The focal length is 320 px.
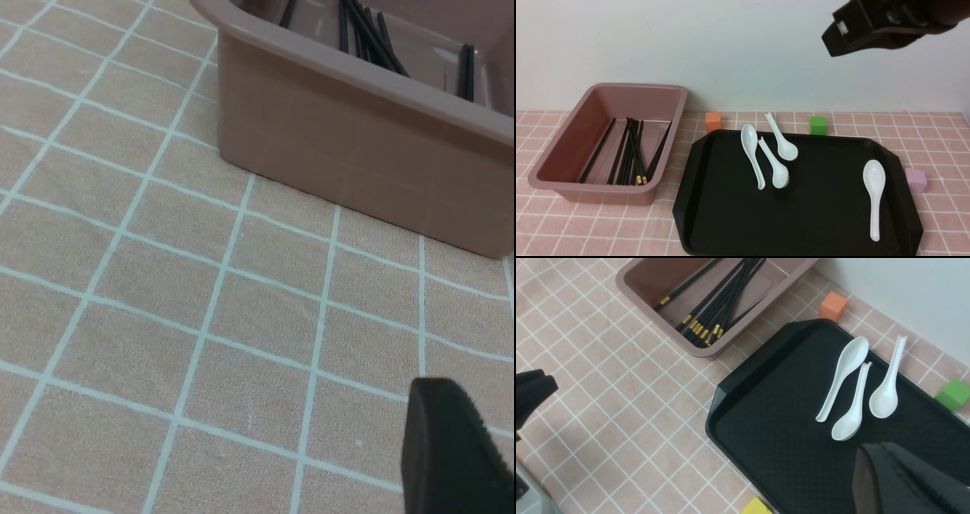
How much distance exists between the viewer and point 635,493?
0.49 meters

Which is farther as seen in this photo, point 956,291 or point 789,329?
point 789,329

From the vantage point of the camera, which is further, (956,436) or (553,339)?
(553,339)

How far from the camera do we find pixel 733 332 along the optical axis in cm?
48.1

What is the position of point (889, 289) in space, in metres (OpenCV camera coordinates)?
(0.244, -0.165, 0.537)

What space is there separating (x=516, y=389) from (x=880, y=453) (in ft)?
1.34

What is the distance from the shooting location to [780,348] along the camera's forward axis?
1.777 ft

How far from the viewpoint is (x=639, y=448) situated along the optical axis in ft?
1.68

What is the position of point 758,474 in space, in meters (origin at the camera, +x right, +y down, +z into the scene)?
(0.025, 0.131, 0.495)

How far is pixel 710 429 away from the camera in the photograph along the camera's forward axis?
0.51 meters

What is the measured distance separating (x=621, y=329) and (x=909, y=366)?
0.51 m

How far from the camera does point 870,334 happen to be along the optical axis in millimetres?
572

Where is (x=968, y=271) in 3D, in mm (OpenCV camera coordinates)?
(296, -153, 420)

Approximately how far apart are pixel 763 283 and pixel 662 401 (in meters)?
0.29

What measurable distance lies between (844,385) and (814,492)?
0.600ft

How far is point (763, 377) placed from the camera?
550 millimetres

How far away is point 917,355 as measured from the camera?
55.5cm

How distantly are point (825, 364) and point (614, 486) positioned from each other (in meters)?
0.39

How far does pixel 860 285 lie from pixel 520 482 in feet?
2.08

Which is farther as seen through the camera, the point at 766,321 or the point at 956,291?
the point at 766,321

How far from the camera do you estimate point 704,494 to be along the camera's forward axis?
486mm
